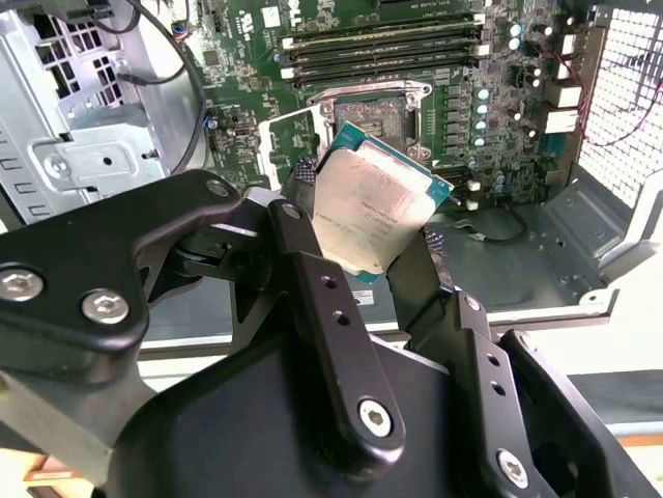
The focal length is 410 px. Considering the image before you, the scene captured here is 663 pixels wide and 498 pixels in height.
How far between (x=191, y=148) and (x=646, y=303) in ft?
1.106

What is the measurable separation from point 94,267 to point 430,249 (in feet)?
0.339

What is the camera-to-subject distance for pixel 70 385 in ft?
0.197

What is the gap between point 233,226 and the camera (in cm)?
10.2

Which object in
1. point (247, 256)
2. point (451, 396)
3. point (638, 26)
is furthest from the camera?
point (638, 26)

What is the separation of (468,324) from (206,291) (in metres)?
0.275

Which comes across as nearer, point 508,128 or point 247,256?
point 247,256

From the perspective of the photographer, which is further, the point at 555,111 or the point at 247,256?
the point at 555,111

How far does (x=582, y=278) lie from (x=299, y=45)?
26.8cm

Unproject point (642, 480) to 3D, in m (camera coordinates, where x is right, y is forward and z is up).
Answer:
(0.062, 0.081, -0.046)

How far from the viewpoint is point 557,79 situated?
0.316 meters

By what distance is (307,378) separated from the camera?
0.234 ft

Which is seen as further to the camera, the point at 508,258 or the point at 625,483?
the point at 508,258

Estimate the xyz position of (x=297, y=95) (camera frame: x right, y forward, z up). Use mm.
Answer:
(-26, 338, 124)

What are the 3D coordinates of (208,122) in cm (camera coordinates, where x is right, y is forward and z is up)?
(-10.3, 35.0, 10.6)

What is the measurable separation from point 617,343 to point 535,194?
0.508ft

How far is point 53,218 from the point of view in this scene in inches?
2.84

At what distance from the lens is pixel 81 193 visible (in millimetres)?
301

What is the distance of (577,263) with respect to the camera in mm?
294

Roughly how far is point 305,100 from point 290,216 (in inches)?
10.14

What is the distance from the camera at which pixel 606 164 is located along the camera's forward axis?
293 millimetres

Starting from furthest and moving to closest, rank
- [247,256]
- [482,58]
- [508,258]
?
[508,258] > [482,58] > [247,256]

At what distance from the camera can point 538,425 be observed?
0.096 meters
